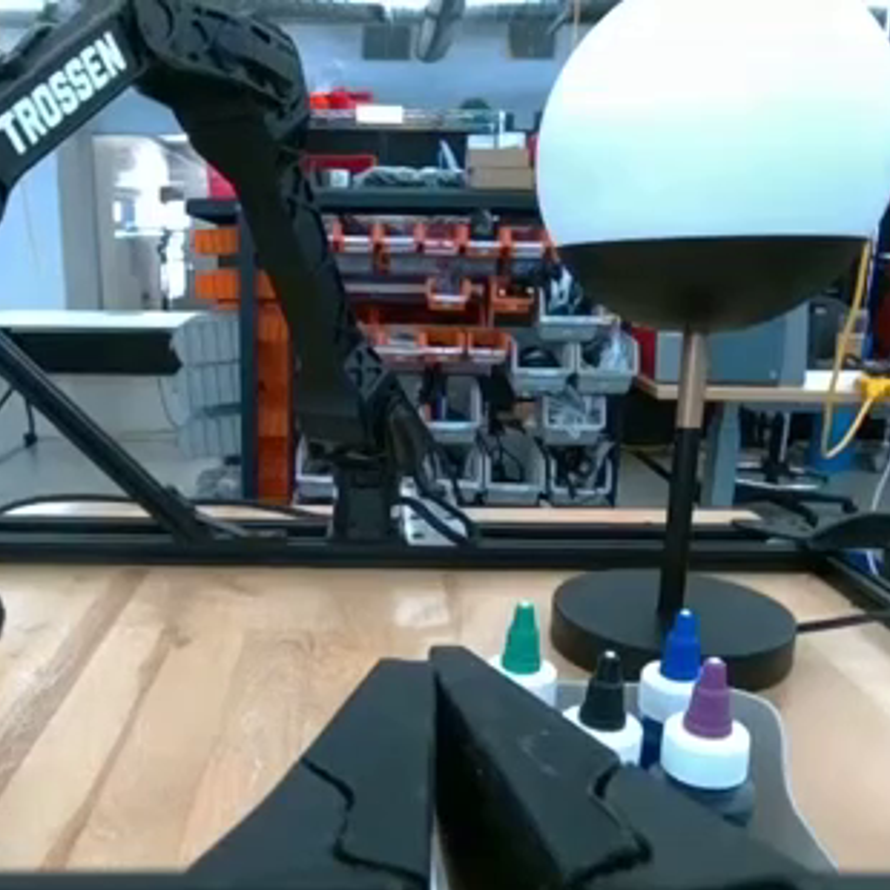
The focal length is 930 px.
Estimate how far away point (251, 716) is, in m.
0.516
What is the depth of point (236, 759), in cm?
47.4
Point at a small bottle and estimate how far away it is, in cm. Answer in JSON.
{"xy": [707, 742], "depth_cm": 30.3}
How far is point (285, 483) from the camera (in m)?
2.581
